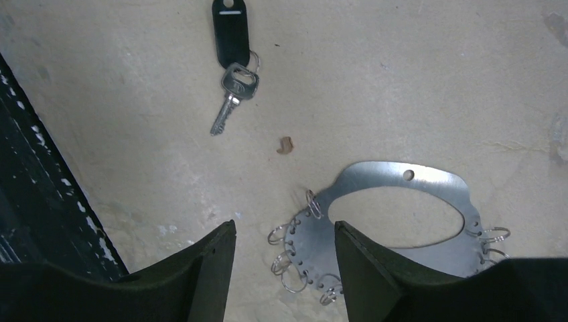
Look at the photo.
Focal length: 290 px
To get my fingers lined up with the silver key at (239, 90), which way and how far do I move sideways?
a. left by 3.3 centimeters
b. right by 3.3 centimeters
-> a
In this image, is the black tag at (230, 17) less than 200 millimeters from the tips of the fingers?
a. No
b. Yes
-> b
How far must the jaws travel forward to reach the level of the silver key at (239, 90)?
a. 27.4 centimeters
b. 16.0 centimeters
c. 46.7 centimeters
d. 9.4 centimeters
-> d
